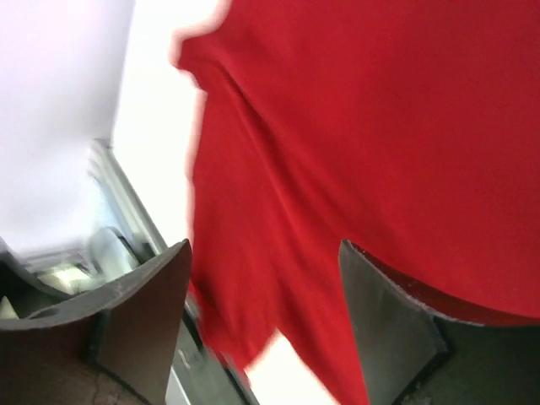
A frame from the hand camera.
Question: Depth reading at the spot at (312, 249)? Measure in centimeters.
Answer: 26.1 cm

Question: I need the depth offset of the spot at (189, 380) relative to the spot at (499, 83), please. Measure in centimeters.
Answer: 28.9 cm

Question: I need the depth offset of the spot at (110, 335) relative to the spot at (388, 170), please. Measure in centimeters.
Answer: -13.6 cm

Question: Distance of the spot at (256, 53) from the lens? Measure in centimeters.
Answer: 28.5 cm

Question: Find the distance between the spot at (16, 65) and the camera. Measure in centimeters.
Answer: 43.7 cm

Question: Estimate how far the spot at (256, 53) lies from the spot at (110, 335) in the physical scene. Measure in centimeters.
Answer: 26.7 cm

